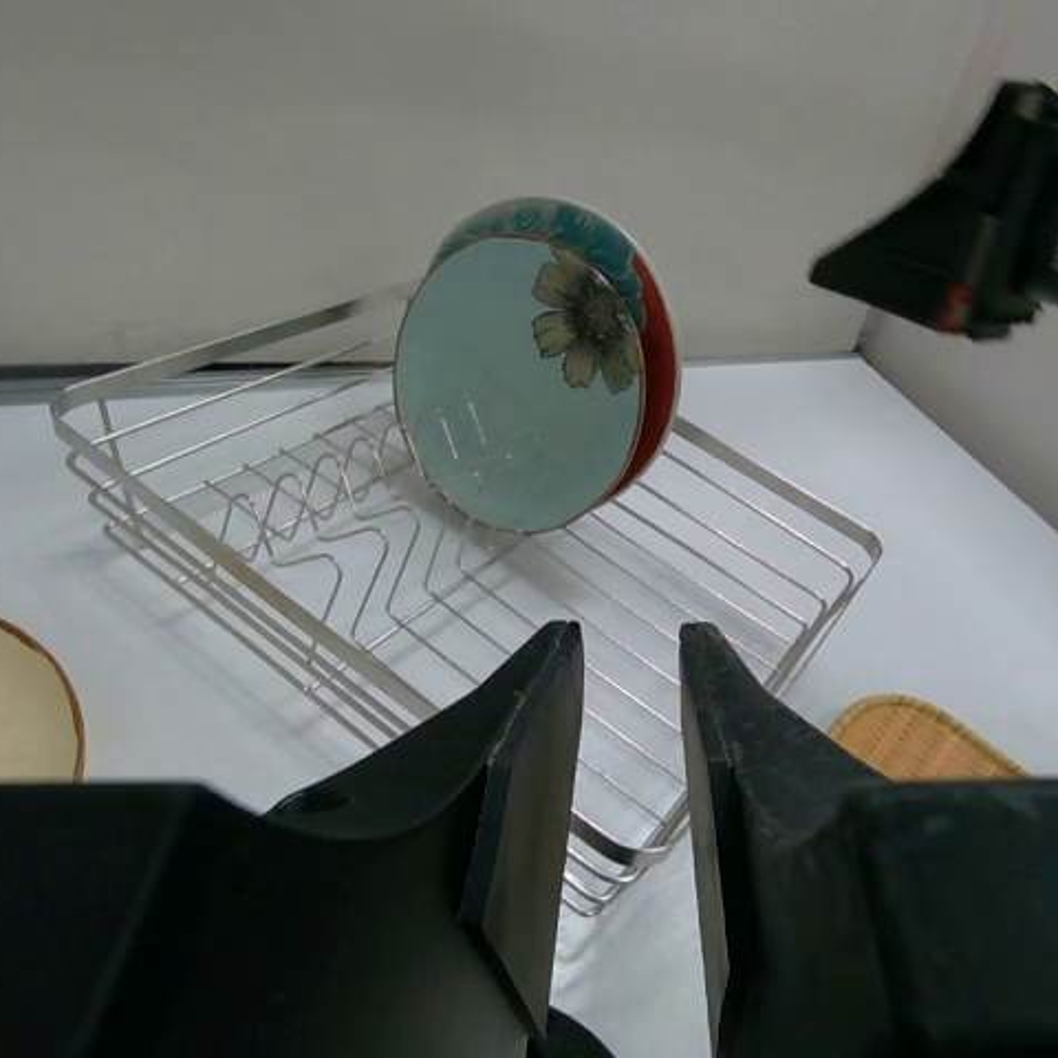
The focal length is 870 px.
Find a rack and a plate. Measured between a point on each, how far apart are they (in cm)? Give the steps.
Rack: at (270, 490), depth ~ 60.1 cm
Plate: at (519, 375), depth ~ 58.3 cm
Gap in the image plane ~ 19.4 cm
Depth gap = 60.1 - 58.3 = 1.8 cm
Straight-line distance = sqrt(gap in the image plane**2 + depth gap**2) = sqrt(19.4**2 + 1.8**2) = 19.5 cm
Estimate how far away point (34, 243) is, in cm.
57.1
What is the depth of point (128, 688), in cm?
45.6
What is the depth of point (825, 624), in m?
0.602
